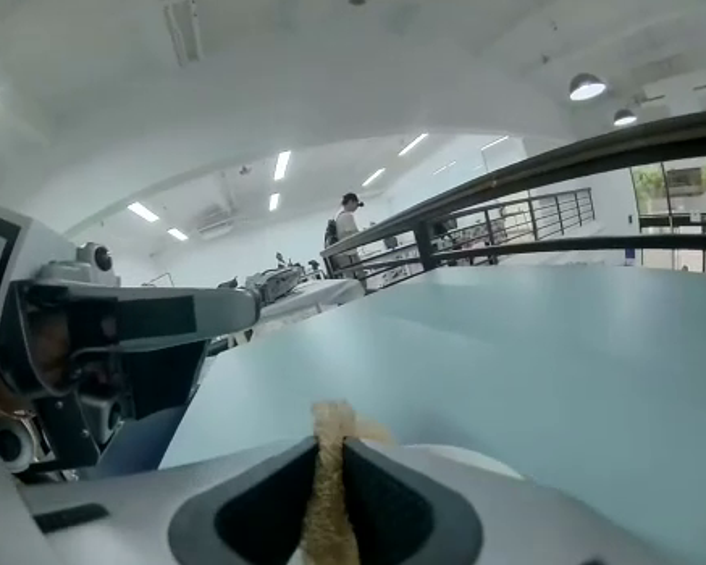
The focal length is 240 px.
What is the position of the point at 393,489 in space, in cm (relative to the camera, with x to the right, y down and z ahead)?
(1.4, 6.5, 6.1)

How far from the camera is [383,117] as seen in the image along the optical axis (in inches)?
101.71

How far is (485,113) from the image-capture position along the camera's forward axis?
3154mm

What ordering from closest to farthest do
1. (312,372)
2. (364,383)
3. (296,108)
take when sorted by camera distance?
1. (364,383)
2. (312,372)
3. (296,108)

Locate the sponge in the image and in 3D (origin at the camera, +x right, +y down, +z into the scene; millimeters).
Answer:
(330,518), at (-8, 99, 74)

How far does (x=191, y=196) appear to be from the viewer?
3.913 meters

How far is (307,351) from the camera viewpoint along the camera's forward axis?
44.4 cm

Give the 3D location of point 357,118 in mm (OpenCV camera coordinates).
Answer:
(77, -1787, 2478)

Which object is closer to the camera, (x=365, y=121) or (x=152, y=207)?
(x=365, y=121)

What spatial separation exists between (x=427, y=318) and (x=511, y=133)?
461.3 cm

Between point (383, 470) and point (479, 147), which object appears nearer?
point (383, 470)

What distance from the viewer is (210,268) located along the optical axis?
4.539 m

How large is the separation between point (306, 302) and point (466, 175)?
16.211 feet

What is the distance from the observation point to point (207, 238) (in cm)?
452.5

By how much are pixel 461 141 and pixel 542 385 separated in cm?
603.0

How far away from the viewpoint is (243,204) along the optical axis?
14.674 feet

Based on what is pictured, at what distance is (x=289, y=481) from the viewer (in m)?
0.069

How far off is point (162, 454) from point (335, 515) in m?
0.394
